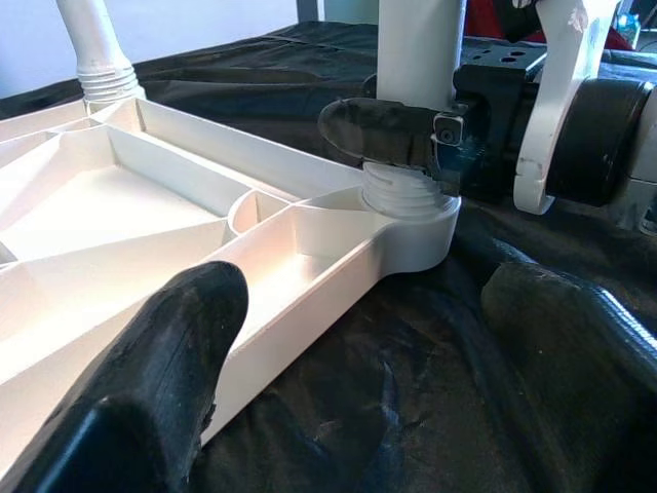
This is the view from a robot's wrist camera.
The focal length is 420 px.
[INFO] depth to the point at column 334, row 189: 9.8 in
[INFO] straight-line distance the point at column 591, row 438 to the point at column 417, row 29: 5.9 in
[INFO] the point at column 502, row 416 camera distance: 5.9 in
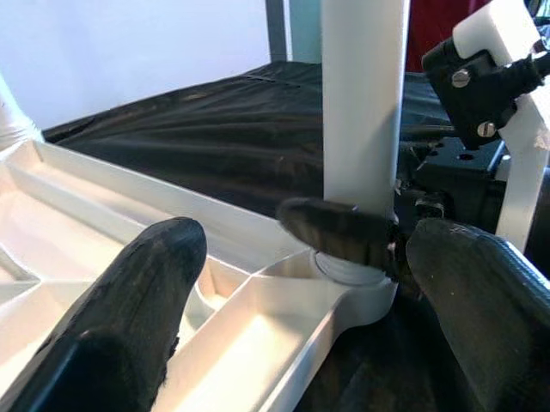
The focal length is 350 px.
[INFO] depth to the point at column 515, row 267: 2.6 in
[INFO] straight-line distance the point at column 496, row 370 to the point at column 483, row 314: 0.4 in
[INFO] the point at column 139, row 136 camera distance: 18.5 in
